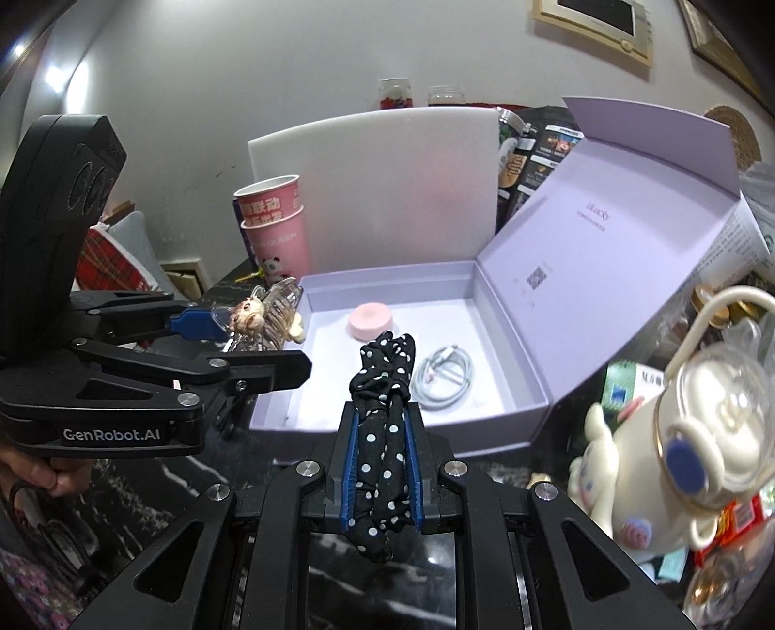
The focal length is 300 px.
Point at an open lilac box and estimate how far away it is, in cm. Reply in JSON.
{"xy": [514, 427], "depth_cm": 19.9}
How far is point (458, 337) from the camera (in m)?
0.331
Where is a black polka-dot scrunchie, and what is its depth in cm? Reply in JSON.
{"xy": [385, 388], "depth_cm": 11.5}
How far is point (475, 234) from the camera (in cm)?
33.6
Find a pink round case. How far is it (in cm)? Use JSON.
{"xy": [371, 321], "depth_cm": 33.5}
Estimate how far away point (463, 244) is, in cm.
34.8
